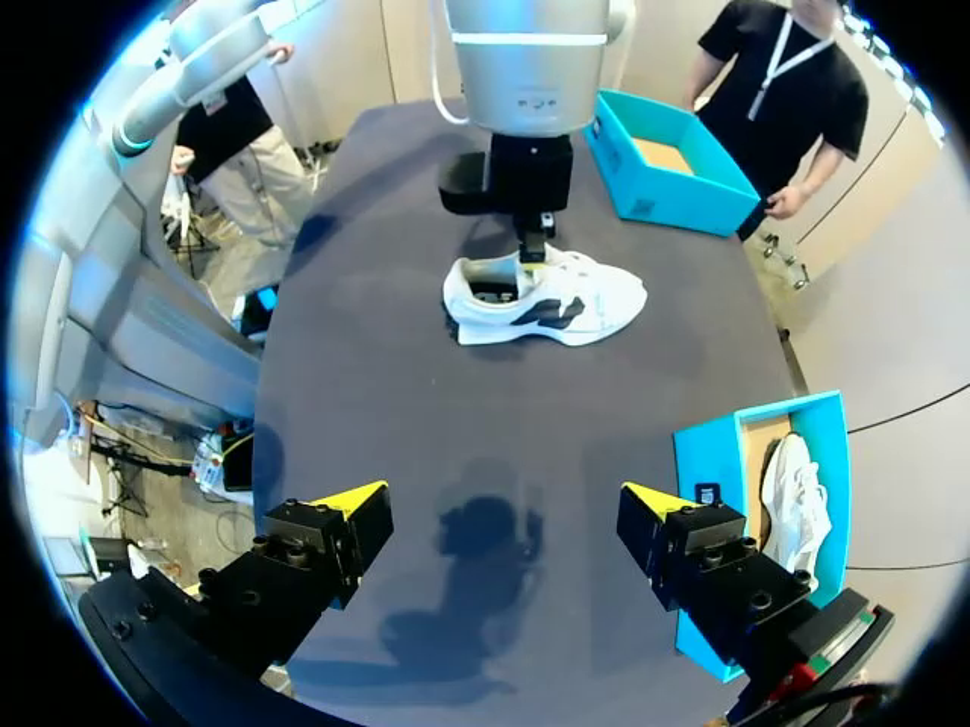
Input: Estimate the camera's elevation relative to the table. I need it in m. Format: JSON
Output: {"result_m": 0.414}
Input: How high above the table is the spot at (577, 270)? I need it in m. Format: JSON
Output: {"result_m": 0.089}
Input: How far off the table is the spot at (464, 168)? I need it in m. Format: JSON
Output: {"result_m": 0.237}
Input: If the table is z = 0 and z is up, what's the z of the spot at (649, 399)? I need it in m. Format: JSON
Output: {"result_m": 0.000}
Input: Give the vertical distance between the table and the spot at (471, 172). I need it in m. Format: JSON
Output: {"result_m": 0.238}
